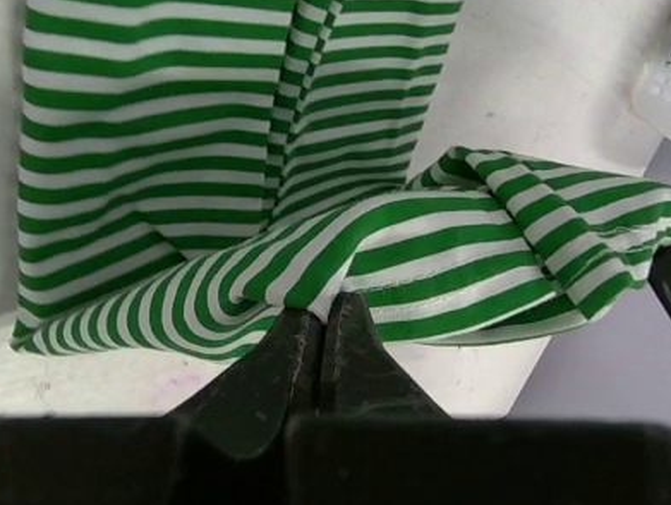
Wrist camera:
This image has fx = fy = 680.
Relative to the camera, the spot at pixel x=143, y=74 sits at a depth of 19.7 cm.
The range from the camera to the spot at pixel x=213, y=318 is 17.1 cm.
In terms of distance to the camera, between the spot at pixel x=72, y=399 and the spot at pixel x=556, y=299 the larger belongs to the spot at pixel x=72, y=399.
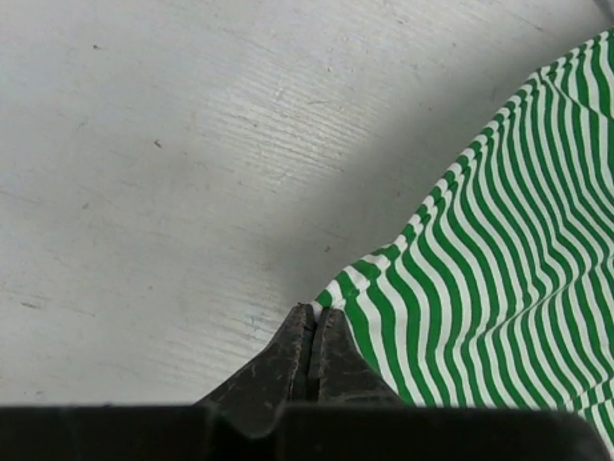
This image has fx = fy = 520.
Relative to the camera, the spot at pixel x=397, y=224 sits at a depth of 27.3 cm.
The range from the camera to the spot at pixel x=464, y=156 is 24.8 cm.
